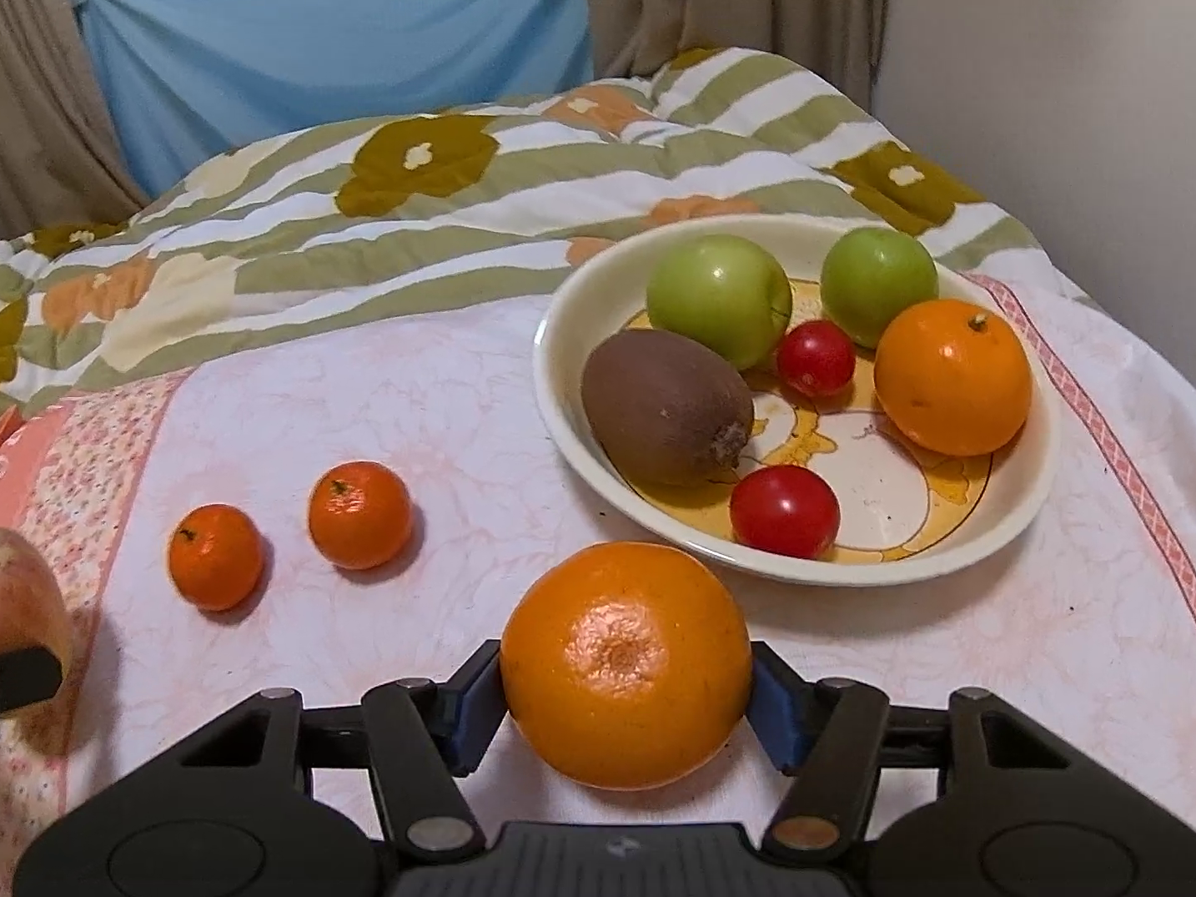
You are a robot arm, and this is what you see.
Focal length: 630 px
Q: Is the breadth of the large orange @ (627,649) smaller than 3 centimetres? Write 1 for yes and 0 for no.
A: 0
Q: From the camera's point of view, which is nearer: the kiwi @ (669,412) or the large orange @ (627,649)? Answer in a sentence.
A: Looking at the kiwi @ (669,412) and the large orange @ (627,649), the camera sits closer to the large orange.
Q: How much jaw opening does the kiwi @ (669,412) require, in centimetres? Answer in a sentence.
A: The span of the kiwi @ (669,412) from edge to edge is 5.6 centimetres.
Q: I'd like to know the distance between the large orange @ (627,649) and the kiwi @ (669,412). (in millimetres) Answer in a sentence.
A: The 3D distance between the large orange @ (627,649) and the kiwi @ (669,412) comes to 93 millimetres.
